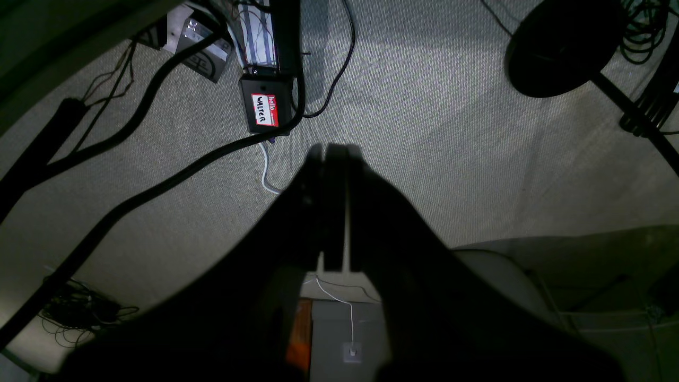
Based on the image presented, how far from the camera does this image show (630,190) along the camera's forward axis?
780 mm

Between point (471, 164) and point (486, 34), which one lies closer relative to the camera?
point (486, 34)

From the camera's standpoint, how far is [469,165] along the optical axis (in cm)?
71.0

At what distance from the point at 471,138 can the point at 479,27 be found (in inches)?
9.30

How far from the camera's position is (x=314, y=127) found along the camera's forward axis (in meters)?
0.630

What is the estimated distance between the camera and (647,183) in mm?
761

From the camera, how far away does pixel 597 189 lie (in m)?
0.779

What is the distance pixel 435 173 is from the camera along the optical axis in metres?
0.726

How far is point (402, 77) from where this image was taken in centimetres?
55.1

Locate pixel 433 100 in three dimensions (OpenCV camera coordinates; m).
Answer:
(0.189, -0.185, 0.587)

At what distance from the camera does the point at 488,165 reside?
2.346 ft

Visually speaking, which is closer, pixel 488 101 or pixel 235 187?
pixel 488 101

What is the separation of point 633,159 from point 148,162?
47.64 inches

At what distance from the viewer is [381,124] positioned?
623 millimetres

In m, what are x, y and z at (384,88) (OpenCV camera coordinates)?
(0.086, -0.200, 0.568)

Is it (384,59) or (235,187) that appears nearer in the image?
(384,59)

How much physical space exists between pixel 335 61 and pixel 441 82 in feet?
0.683

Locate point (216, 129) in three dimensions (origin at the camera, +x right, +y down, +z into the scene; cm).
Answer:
(-28.5, -14.2, 67.0)

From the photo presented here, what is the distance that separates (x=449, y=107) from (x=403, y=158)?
15.0cm

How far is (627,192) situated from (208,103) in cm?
109.7

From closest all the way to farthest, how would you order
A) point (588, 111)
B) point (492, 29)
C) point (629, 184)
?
point (492, 29), point (588, 111), point (629, 184)

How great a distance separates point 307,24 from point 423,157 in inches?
14.98

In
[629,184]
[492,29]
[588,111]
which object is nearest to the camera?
[492,29]
